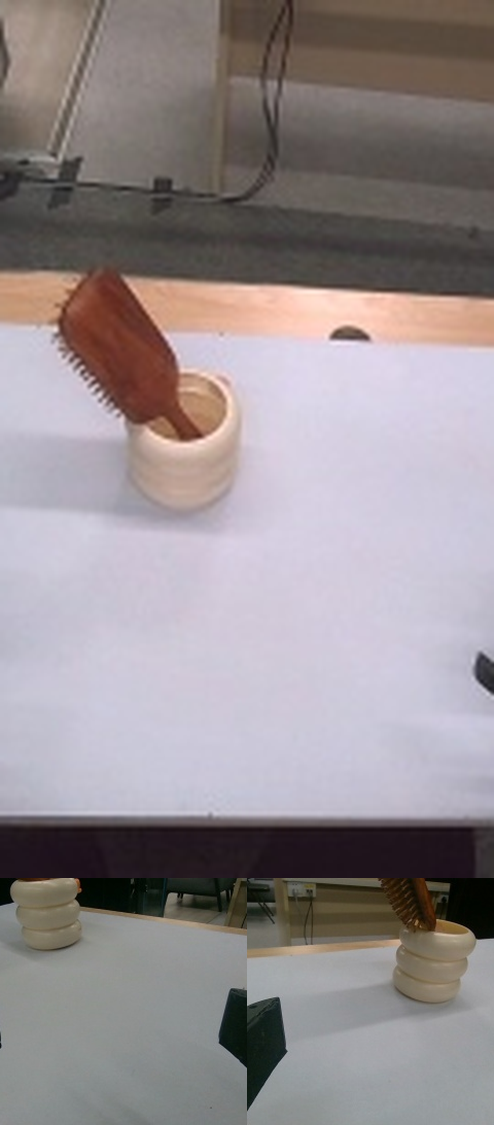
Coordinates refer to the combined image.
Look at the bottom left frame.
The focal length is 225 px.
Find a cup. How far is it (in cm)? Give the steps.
Location: (46, 913)
Edge pixels: (16, 914), (78, 914)
Size in pixels = 78 - 16 = 62 px
Actual size ~ 9.5 cm
Distance = focal length * actual size / size in pixels = 225 * 9.5 / 62 = 34.5 cm
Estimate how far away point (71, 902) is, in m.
0.34
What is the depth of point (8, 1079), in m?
0.17
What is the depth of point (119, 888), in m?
1.49
